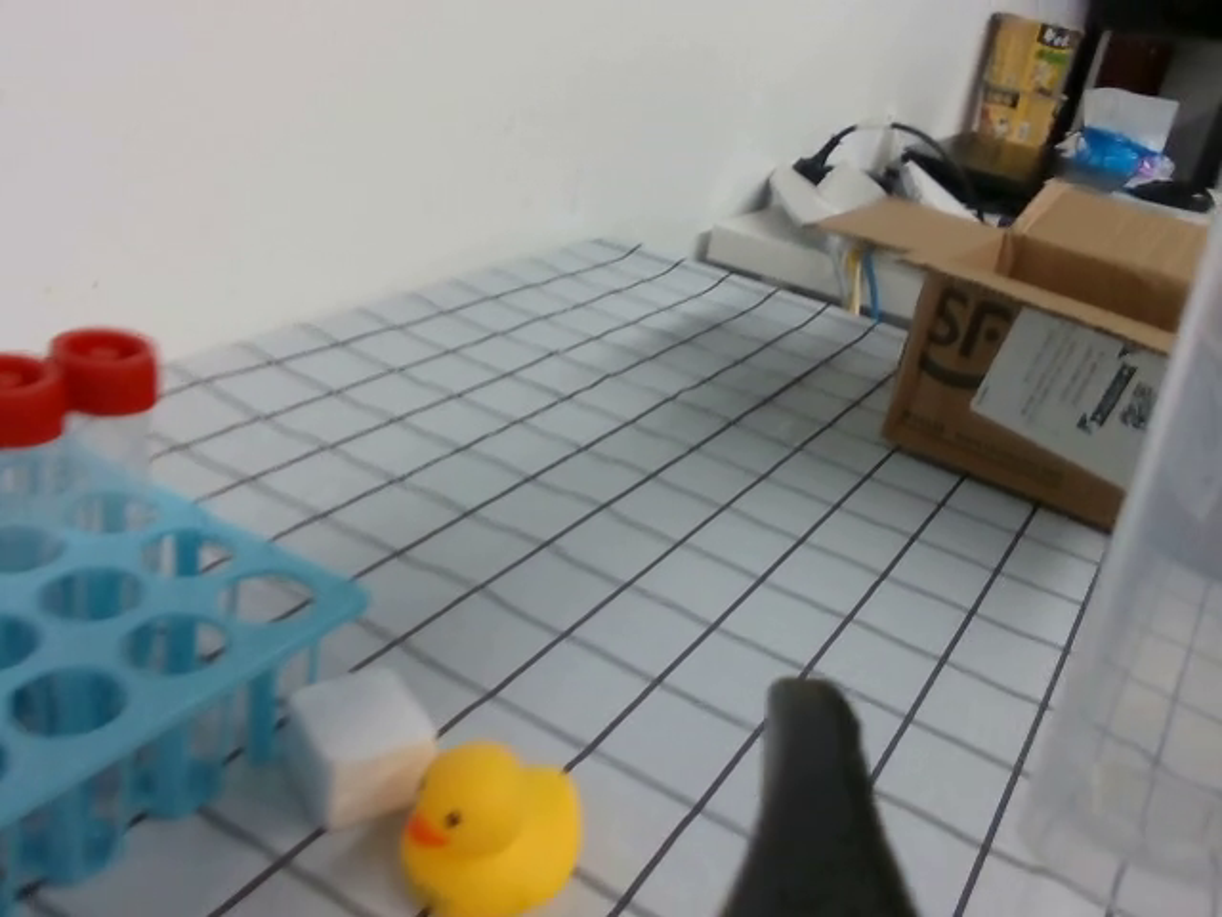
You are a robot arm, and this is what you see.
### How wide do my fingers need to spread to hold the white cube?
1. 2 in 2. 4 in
1.

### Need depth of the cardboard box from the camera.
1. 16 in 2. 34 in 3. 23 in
3.

